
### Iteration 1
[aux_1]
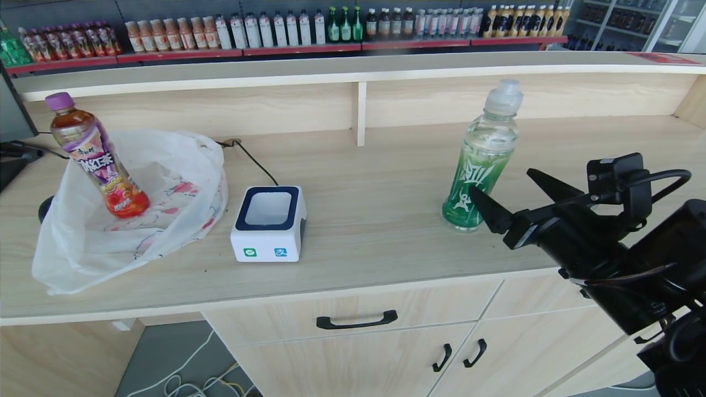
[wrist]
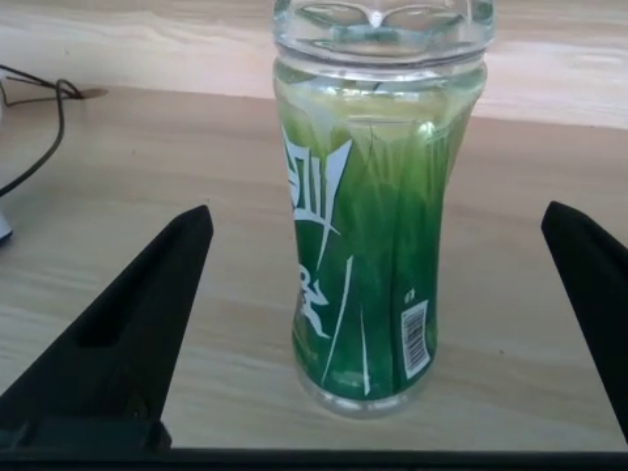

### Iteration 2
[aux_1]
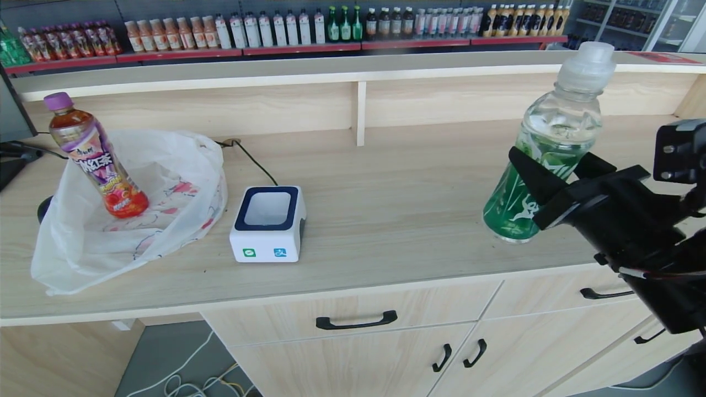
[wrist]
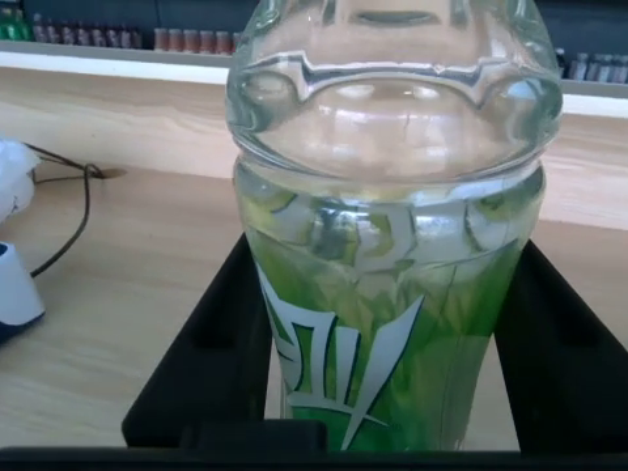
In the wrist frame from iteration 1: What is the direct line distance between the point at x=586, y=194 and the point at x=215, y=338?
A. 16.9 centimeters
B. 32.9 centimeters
B
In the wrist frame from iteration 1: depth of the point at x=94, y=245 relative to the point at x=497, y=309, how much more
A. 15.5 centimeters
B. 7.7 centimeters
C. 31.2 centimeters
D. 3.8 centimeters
B
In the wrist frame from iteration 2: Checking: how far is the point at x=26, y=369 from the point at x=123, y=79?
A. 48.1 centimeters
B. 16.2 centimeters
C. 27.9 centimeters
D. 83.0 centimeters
A
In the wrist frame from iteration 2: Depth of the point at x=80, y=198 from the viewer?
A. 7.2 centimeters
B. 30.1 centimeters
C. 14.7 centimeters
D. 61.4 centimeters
D
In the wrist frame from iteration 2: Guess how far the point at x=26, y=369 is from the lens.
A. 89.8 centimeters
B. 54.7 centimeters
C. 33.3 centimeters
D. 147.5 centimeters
C
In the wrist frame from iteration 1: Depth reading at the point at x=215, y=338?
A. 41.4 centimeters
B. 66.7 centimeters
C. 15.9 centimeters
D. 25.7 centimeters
D
